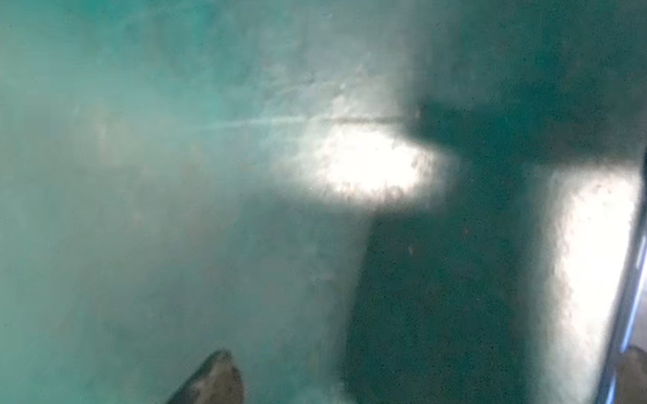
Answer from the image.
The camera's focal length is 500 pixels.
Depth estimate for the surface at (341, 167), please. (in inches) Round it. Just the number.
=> 6
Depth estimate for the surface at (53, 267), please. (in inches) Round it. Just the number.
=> 8
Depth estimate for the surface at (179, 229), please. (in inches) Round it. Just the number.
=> 7
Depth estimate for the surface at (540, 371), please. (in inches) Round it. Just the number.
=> 6
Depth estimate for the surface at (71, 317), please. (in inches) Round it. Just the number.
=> 9
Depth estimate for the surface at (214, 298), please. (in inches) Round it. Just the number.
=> 7
